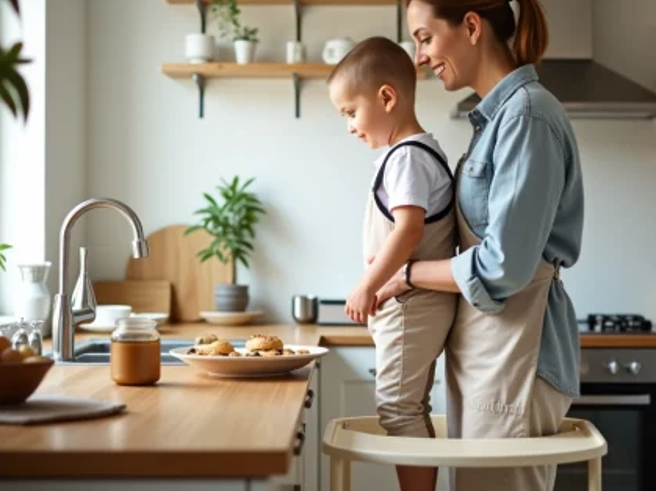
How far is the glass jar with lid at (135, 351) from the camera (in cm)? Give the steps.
Edges: (135, 316), (135, 386)
Physical size ≈ 12.9 cm
Apparent size = 386 − 316 = 70 px
Focal length ≈ 1140 px
Depth = focal length × physical size ÷ apparent size = 1140 × 12.9 ÷ 70 = 210.1 cm
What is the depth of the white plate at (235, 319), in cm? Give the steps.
Edges: (199, 315), (262, 315)
Physical size ≈ 21.6 cm
Apparent size = 262 − 199 = 63 px
Depth = focal length × physical size ÷ apparent size = 1140 × 21.6 ÷ 63 = 390.9 cm
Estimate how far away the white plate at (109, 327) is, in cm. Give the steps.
Edges: (78, 327), (169, 316)
Physical size ≈ 28.2 cm
Apparent size = √((169 − 78)² + (327 − 316)²) = 92 px
Depth = focal length × physical size ÷ apparent size = 1140 × 28.2 ÷ 92 = 349.4 cm
